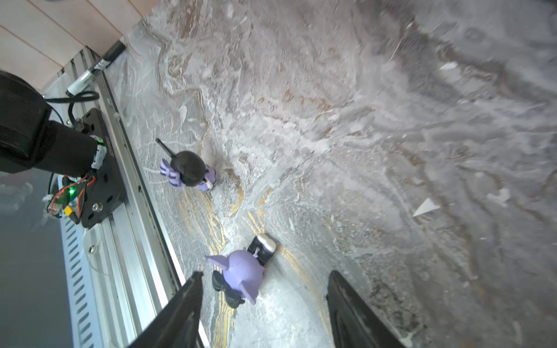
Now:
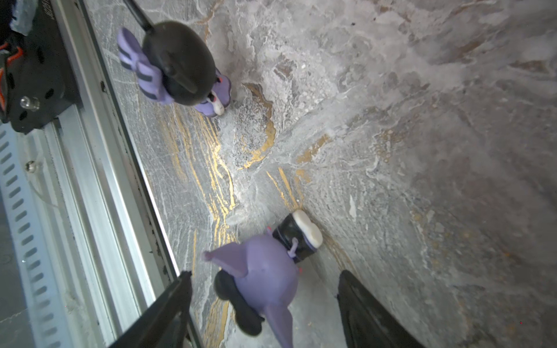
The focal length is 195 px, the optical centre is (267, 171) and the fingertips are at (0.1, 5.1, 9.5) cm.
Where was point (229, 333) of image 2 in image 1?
[230, 338]
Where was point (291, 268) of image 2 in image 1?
[256, 263]
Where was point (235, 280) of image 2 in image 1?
[223, 275]
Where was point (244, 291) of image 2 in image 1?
[228, 279]
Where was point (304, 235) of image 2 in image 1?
[263, 245]
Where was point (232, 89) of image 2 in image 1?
[216, 174]
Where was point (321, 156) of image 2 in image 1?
[269, 199]
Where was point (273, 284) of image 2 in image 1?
[244, 270]
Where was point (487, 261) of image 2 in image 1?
[368, 237]
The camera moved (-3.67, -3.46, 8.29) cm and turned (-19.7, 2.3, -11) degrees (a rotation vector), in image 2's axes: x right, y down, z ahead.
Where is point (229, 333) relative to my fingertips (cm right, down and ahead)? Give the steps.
Same point in image 1: (230, 338)
Lens distortion: small
Without the rotation = (230, 338) rotated by (19.7, -2.3, 11) degrees = (209, 238)
Disparity in y = 238 - 333 = -95 px
Pixels from centre = 238 - 171 = 67 px
Depth = (focal length * move down - pixels from centre * move ahead) / disparity = (195 * (-3.46) - 67 * 8.29) / (-95) = (-674.7 - 555.43) / (-95) = -1230.13 / (-95) = 12.9 cm
Right of the camera ~ -2.5 cm
Down from the camera ~ 10.0 cm
Offset = (right, down, depth) - fingertips = (-2.5, 10.0, 12.9) - (0.1, 5.1, 9.5) = (-2.6, 4.9, 3.4) cm
Between the fingers? no
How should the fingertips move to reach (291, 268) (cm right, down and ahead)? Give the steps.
Same point in image 1: (256, 263)
Lens distortion: small
Without the rotation = (256, 263) rotated by (19.7, -2.3, 11) degrees = (240, 186)
Disparity in y = 186 - 268 = -82 px
Pixels from centre = 186 - 171 = 15 px
Depth = (focal length * move down - pixels from centre * move ahead) / disparity = (195 * (-3.46) - 15 * 8.29) / (-82) = (-674.7 - 124.35) / (-82) = -799.05 / (-82) = 9.7 cm
Right of the camera ~ 1.2 cm
Down from the camera ~ 4.5 cm
Offset = (right, down, depth) - fingertips = (1.2, 4.5, 9.7) - (0.1, 5.1, 9.5) = (1.1, -0.6, 0.2) cm
Between the fingers? yes
